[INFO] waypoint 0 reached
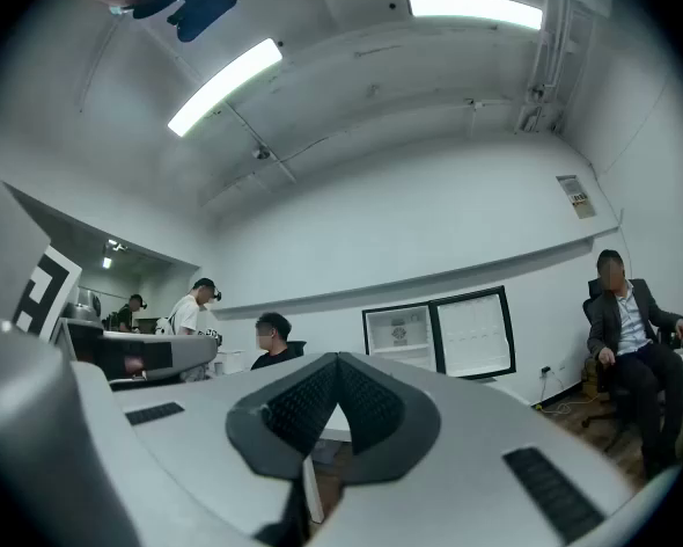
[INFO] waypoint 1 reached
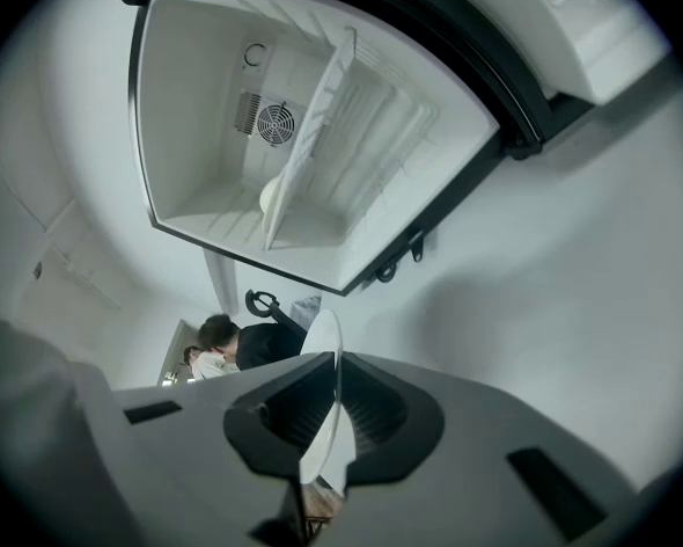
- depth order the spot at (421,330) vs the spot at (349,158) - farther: The spot at (349,158).
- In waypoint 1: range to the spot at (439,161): 19 centimetres.
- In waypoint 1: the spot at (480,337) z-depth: 15 centimetres.
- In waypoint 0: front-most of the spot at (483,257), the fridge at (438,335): The fridge at (438,335).
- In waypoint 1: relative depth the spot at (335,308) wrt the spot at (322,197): 12 centimetres.
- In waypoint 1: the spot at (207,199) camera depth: 31 centimetres.
